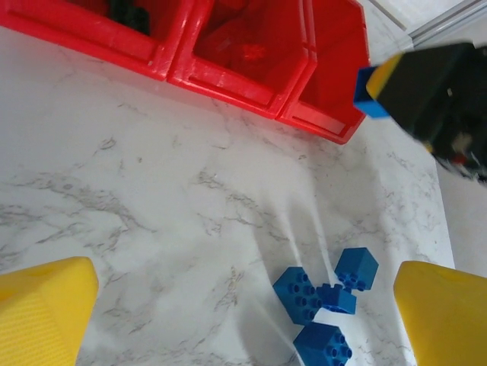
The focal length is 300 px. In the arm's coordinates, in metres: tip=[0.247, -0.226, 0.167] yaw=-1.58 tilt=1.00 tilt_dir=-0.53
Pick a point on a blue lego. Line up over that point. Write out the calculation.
Blue lego: pixel (320, 343)
Where the gripper would land: (111, 272)
Error right in the image ≈ 0.187 m
Error up in the image ≈ -0.060 m
Image right, in the arm's axes = (cos(yaw), sin(yaw)) = (cos(-1.58), sin(-1.58)) = (-0.009, -1.000)
Image up, in the arm's axes = (-sin(yaw), cos(yaw)) = (1.000, -0.009)
Move = error right * image right + error up * image up = 0.187 * (-0.009, -1.000) + (-0.060) * (1.000, -0.009) = (-0.062, -0.186) m
New position = tip + move = (0.247, -0.226) + (-0.062, -0.186) = (0.185, -0.412) m
Distance to move = sqrt((-0.062)^2 + (-0.186)^2) = 0.196 m
Lined up before the move (within 0.02 m)? 0.196 >= 0.02, so no
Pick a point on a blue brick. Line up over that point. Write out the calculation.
Blue brick: pixel (355, 270)
Where the gripper would land: (111, 272)
Error right in the image ≈ 0.256 m
Error up in the image ≈ 0.007 m
Image right, in the arm's axes = (cos(yaw), sin(yaw)) = (cos(-1.58), sin(-1.58)) = (-0.009, -1.000)
Image up, in the arm's axes = (-sin(yaw), cos(yaw)) = (1.000, -0.009)
Move = error right * image right + error up * image up = 0.256 * (-0.009, -1.000) + 0.007 * (1.000, -0.009) = (0.005, -0.256) m
New position = tip + move = (0.247, -0.226) + (0.005, -0.256) = (0.252, -0.482) m
Distance to move = sqrt(0.005^2 + (-0.256)^2) = 0.256 m
Lined up before the move (within 0.02 m)? 0.256 >= 0.02, so no
